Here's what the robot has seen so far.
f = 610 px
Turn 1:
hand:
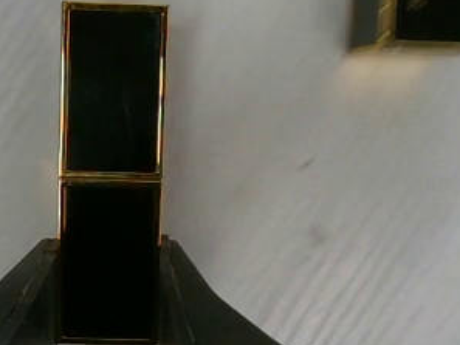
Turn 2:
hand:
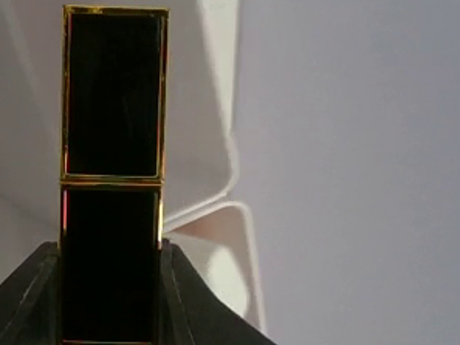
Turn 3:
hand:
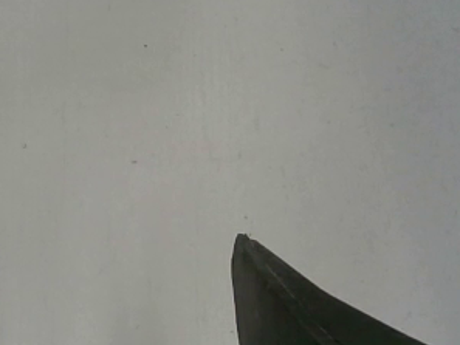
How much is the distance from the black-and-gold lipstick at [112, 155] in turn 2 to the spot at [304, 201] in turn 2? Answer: 295 mm
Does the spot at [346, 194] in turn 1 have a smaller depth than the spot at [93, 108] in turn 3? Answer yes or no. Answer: Yes
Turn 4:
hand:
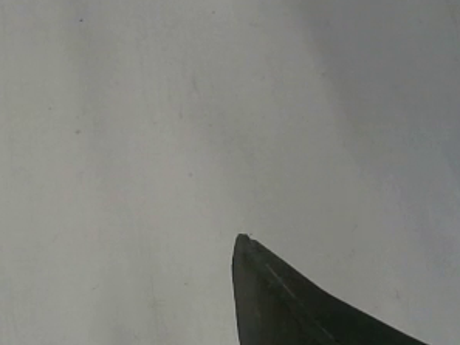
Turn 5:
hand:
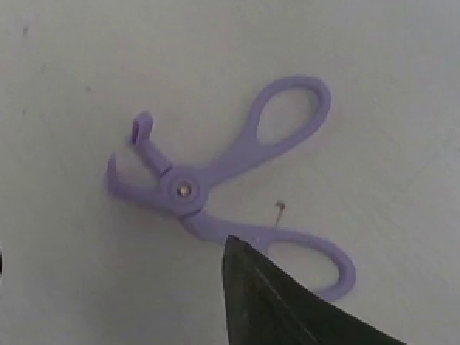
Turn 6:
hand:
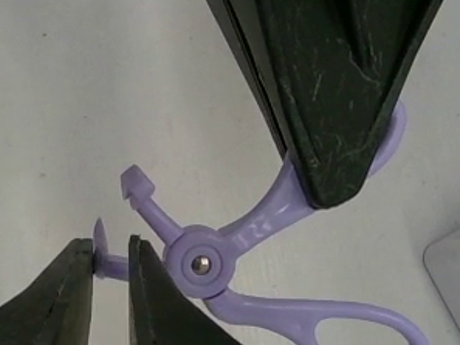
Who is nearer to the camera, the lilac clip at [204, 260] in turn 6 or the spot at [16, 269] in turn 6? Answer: The lilac clip at [204, 260] in turn 6
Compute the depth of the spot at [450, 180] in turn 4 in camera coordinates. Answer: 381 mm
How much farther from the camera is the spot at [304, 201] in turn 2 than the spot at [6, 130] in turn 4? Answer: 63 mm
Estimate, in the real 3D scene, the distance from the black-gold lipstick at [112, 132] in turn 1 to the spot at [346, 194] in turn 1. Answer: 67 mm
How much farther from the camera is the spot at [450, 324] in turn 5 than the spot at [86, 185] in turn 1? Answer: 99 mm
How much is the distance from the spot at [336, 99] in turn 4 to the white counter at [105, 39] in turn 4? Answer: 151 mm
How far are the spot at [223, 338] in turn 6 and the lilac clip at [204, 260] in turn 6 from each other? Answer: 77 mm
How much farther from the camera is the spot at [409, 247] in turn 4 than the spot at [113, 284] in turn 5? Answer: 136 mm
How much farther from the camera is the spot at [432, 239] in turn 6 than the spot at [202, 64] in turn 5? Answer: 150 mm
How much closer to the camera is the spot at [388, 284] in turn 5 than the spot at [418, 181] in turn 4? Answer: 143 mm
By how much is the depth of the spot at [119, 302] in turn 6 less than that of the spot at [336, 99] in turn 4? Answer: 77 mm
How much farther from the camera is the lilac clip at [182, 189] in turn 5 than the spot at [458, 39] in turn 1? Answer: 83 mm
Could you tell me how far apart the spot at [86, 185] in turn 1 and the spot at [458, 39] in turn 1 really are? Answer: 89 mm
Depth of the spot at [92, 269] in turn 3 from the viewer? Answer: 325 mm
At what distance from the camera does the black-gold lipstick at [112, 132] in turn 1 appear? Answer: 134 mm
